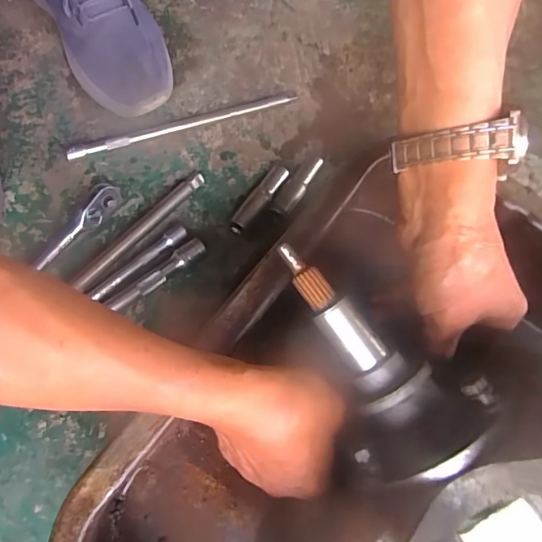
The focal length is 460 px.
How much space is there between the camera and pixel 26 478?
33.9 cm

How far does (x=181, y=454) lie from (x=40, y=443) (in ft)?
0.38

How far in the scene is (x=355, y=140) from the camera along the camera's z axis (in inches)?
20.16

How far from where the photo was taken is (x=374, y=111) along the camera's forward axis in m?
0.53

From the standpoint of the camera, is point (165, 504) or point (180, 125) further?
point (180, 125)

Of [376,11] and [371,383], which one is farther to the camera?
[376,11]

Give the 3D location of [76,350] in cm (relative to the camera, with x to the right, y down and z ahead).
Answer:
(-8.9, 3.6, 19.7)

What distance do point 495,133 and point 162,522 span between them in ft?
1.14

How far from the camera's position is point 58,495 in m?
0.34

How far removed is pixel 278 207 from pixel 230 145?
0.09 metres

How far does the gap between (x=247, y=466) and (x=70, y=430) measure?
15.9cm

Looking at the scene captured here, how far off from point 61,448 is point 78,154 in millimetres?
265

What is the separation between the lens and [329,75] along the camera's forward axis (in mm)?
535

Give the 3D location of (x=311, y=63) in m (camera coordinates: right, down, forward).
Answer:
(0.039, -0.234, 0.532)

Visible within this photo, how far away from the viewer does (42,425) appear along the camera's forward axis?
0.35 meters

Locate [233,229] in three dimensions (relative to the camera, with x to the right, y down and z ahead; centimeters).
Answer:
(-3.9, -3.9, 43.9)

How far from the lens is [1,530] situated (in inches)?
12.77

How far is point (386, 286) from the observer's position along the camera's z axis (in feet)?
1.62

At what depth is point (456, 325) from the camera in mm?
314

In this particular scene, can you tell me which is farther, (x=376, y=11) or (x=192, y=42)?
(x=376, y=11)

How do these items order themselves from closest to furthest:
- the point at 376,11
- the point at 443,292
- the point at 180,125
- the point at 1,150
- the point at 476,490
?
the point at 476,490
the point at 443,292
the point at 1,150
the point at 180,125
the point at 376,11

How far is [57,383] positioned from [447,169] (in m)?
0.24

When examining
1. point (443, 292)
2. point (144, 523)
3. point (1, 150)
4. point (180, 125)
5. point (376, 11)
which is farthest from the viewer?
point (376, 11)
